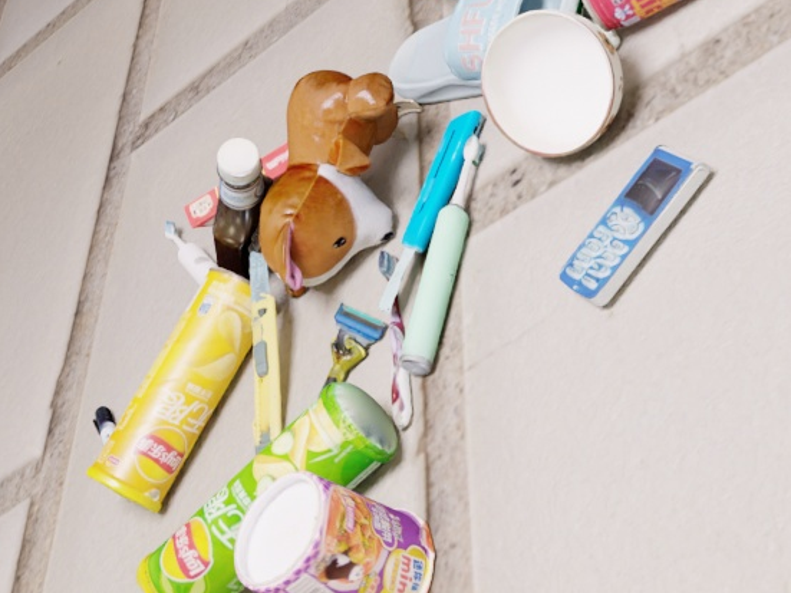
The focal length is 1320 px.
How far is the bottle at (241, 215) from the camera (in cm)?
117.9
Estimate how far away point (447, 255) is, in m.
1.044
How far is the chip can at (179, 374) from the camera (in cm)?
116.5
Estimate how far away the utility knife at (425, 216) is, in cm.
110.1
